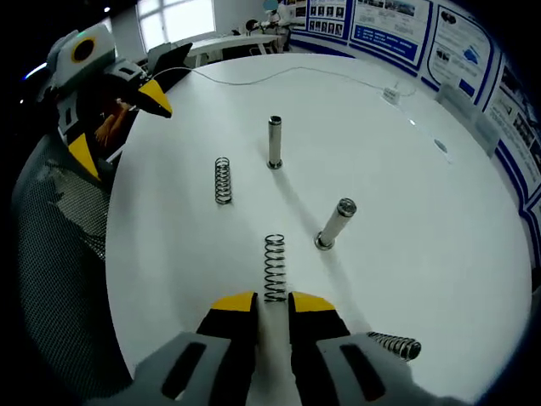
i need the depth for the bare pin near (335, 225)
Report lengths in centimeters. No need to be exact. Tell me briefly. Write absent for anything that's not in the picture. I'd estimate 11 centimeters.
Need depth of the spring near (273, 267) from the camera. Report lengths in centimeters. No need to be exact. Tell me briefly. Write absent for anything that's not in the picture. 13 centimeters or so.
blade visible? no
